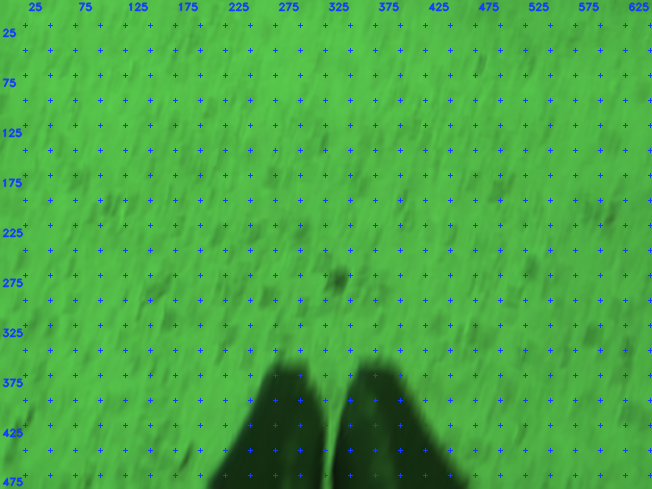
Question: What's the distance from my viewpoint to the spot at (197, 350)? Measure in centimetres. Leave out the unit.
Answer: 18.6

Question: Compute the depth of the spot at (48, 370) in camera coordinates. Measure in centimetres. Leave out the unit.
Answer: 18.1

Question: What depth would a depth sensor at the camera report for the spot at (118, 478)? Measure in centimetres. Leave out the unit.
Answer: 16.6

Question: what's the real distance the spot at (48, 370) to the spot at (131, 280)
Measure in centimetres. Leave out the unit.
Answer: 2.4

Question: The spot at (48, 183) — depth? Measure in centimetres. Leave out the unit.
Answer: 21.7

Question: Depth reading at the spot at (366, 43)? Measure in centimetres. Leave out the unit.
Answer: 26.3

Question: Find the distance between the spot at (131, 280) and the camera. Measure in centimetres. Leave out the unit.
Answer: 19.8

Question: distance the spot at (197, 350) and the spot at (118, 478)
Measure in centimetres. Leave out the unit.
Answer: 2.7

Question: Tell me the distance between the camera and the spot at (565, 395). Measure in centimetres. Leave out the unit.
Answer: 18.2

